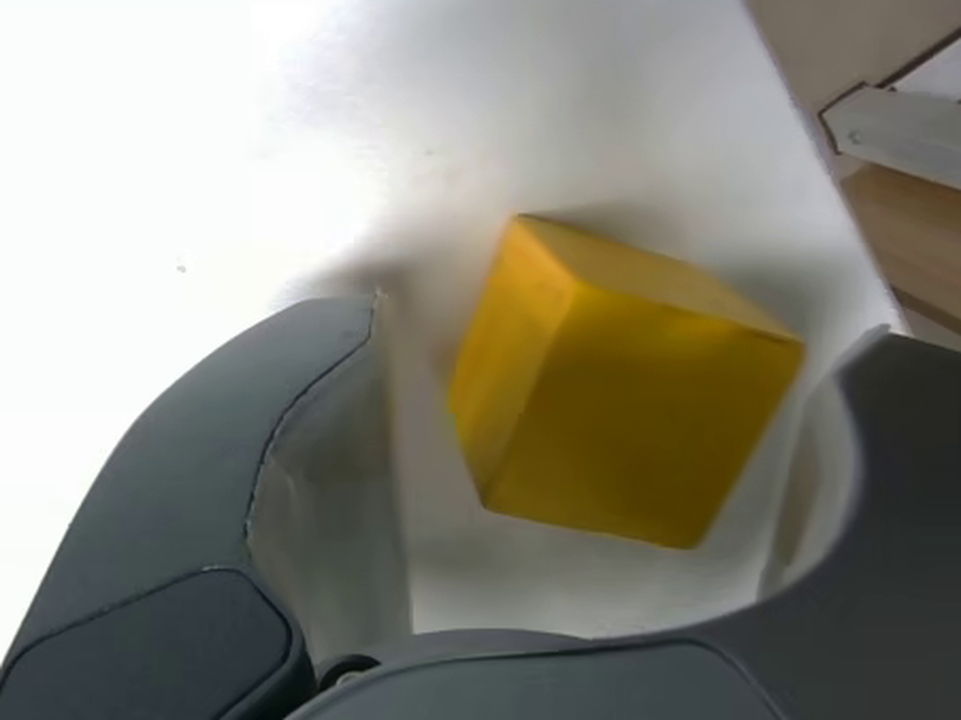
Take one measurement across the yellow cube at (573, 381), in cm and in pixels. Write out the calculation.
Real size ≈ 5.6 cm
Endpoints: (461, 345), (759, 442)
Size in pixels = sqrt((759 - 461)^2 + (442 - 345)^2) = 313 px
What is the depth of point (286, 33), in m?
0.14
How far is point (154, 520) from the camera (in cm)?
8.1
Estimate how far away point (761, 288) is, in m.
0.17
